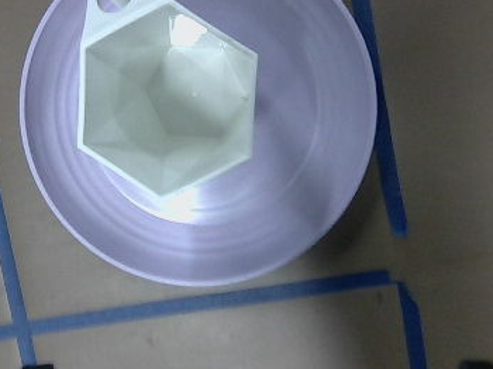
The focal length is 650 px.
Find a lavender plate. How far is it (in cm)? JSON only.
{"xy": [254, 217], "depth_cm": 38.6}
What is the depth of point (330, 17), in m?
0.357
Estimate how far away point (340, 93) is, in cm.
36.6
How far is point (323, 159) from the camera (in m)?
0.375
